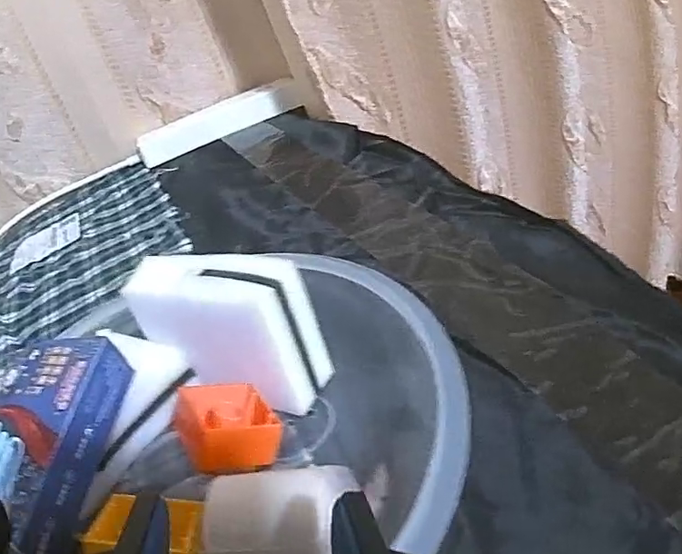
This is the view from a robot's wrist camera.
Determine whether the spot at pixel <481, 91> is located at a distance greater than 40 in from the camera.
no
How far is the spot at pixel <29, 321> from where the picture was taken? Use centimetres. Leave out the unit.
36.8
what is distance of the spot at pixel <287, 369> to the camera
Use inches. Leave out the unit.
8.4
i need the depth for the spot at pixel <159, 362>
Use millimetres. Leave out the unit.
238
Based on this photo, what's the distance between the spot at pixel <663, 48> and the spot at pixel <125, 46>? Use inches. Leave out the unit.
29.9
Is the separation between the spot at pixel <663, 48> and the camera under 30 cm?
no
